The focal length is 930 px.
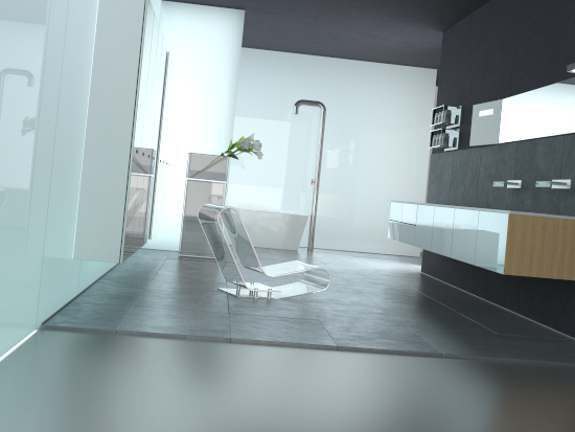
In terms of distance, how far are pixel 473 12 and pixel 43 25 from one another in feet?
27.3

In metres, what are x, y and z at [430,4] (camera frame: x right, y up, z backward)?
(1.95, 2.88, -12.45)

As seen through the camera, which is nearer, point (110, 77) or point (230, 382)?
point (230, 382)

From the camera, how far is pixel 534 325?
8896 millimetres

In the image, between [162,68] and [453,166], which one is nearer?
[162,68]

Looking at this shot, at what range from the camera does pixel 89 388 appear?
482 cm

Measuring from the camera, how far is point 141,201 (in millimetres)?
9055

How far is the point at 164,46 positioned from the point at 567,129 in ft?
14.2

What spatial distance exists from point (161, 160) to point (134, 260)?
144 cm

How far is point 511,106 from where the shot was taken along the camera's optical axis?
10.4 meters

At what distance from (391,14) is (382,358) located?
315 inches

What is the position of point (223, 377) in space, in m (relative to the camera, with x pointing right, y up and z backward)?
(-0.37, -0.92, -5.38)

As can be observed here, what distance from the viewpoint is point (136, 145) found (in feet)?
26.0

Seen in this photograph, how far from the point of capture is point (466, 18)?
12964 mm

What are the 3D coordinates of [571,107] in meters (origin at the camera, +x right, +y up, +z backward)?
(2.68, 1.03, -8.59)

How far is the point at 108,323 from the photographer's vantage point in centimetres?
682

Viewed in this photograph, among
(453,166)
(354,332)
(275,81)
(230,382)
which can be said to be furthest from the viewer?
(275,81)

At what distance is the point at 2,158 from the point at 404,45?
39.1 ft

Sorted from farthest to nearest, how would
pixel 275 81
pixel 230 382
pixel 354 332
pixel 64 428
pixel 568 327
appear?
pixel 275 81 → pixel 568 327 → pixel 354 332 → pixel 230 382 → pixel 64 428

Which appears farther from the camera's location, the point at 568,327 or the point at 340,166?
the point at 340,166

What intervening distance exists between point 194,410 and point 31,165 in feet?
6.51

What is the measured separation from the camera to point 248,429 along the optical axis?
4275 mm

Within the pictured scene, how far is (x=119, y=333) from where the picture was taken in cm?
658
